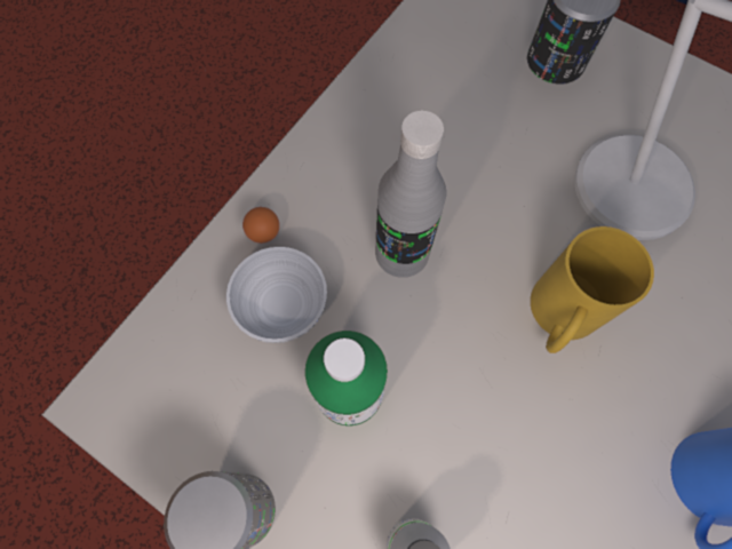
Q: I'd like the distance from the camera to the point at (555,471).
A: 0.540 m
Q: Estimate the camera's range to the ball located at (261,224).
A: 0.589 m
Q: For this image, determine the depth of the bottle located at (347,376).
A: 0.413 m
